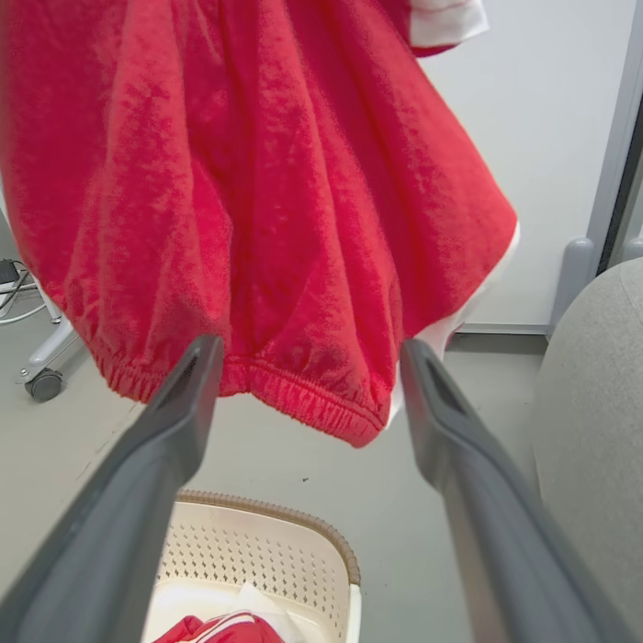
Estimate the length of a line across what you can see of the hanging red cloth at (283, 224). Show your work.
Real size ≈ 17.6 cm
Opposite edges: (10, 224), (517, 224)
Apparent size = 517 − 10 = 507 px
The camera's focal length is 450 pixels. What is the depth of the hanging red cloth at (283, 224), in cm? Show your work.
Depth = focal length × real size ÷ apparent size = 450 × 17.6 ÷ 507 = 15.6 cm
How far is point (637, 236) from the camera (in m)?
0.66
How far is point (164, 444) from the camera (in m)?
0.08
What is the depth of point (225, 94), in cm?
13.9
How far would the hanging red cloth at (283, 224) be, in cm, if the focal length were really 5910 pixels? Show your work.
Depth = focal length × real size ÷ apparent size = 5910 × 17.6 ÷ 507 = 205.2 cm
